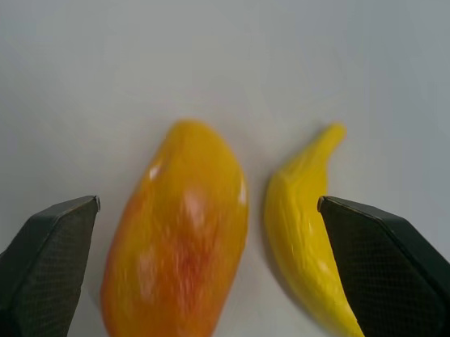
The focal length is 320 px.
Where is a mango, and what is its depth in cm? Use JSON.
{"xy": [176, 250], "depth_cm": 11.6}
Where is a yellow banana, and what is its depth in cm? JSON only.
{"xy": [295, 226], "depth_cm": 13.9}
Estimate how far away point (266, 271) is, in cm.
15.8
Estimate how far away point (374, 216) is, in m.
0.07
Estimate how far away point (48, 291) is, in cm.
6.6
